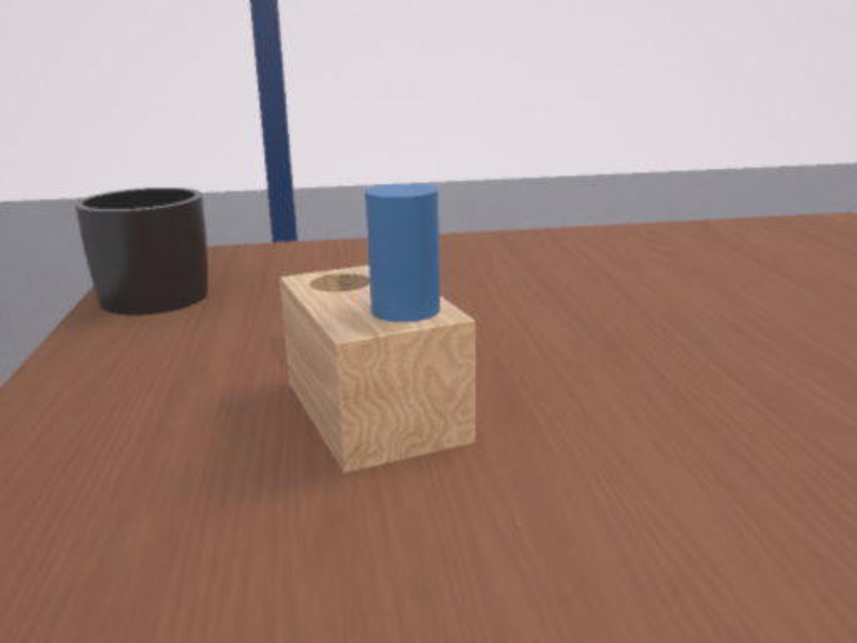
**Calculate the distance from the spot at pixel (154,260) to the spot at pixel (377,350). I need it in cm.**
approx. 19.7 centimeters

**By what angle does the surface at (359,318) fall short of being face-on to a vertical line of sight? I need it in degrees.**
approx. 0 deg

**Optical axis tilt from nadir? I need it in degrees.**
approx. 70 deg

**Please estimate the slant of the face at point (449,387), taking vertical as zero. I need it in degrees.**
approx. 0 deg

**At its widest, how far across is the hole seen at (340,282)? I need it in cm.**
approx. 2.4 centimeters

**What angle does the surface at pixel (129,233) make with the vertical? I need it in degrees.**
approx. 1 deg

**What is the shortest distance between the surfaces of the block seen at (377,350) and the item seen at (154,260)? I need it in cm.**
approx. 11.7 centimeters

